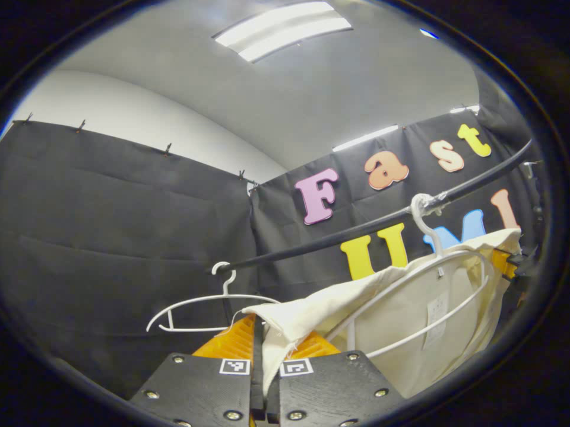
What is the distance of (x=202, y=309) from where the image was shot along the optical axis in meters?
0.75

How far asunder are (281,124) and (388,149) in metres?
1.54

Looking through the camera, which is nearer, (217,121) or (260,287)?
(260,287)

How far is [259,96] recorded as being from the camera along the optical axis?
67.95 inches

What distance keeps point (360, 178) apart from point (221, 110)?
1.79m

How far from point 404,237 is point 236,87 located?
214.5 cm

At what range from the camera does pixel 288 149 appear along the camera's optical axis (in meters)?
2.53

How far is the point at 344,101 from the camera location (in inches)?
72.16

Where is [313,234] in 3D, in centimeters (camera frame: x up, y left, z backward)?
(-13.7, -16.4, -108.0)

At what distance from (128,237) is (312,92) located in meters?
2.28

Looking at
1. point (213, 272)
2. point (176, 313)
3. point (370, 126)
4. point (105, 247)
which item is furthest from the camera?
point (370, 126)

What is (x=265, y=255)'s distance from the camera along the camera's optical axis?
0.36 meters

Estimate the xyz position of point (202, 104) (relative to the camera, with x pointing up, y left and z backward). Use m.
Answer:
(1.452, 0.901, -1.693)

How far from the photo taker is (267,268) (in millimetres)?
1107

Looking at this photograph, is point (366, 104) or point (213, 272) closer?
point (213, 272)

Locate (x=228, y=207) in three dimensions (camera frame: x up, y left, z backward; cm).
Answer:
(4.9, 38.0, -124.8)

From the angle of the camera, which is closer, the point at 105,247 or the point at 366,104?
the point at 105,247

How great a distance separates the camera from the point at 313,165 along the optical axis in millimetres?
1267

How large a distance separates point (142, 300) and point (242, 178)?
126.0 cm

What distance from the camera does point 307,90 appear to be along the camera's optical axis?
1.72 meters

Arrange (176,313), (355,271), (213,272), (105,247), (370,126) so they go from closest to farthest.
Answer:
(213,272), (105,247), (176,313), (355,271), (370,126)

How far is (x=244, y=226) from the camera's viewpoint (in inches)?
49.72

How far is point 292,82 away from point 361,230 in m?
2.14
